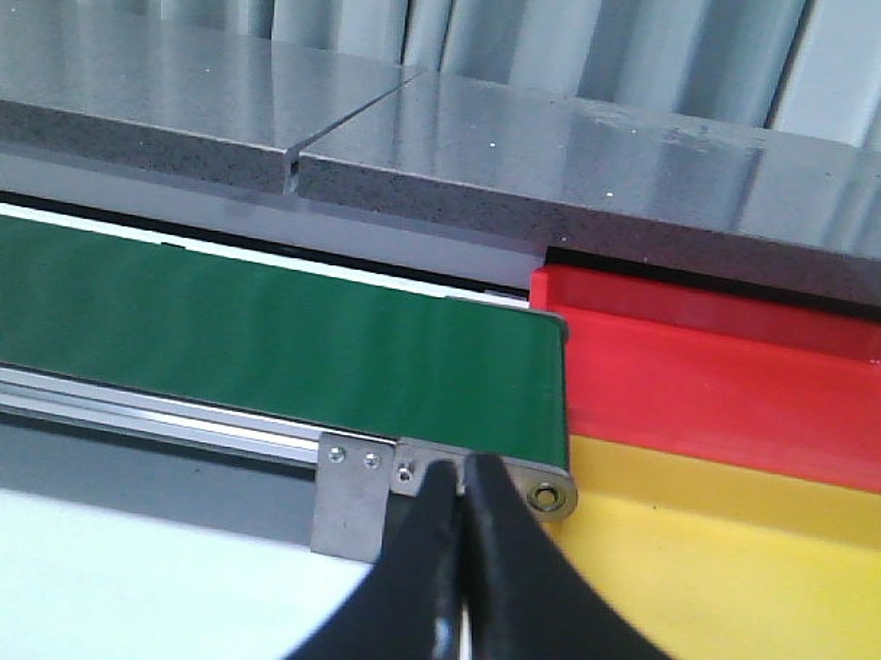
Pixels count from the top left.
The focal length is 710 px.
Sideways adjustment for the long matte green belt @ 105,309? Probably 18.8 centimetres left.
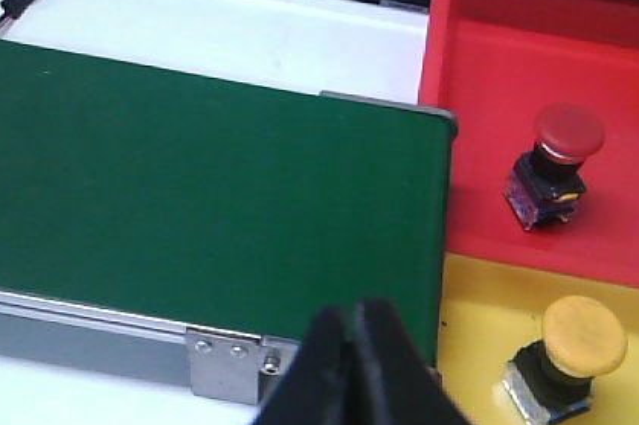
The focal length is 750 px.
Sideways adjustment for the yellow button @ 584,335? Probably 10.1 centimetres right.
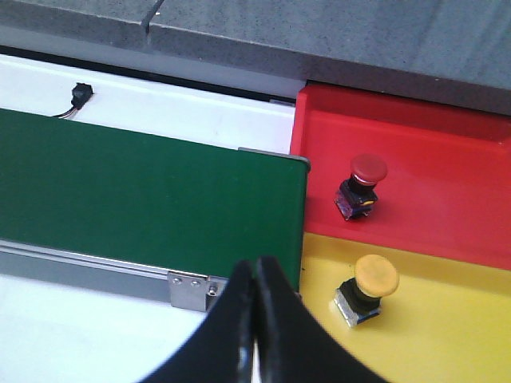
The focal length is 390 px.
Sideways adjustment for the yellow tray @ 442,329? Probably 18.1 centimetres right.
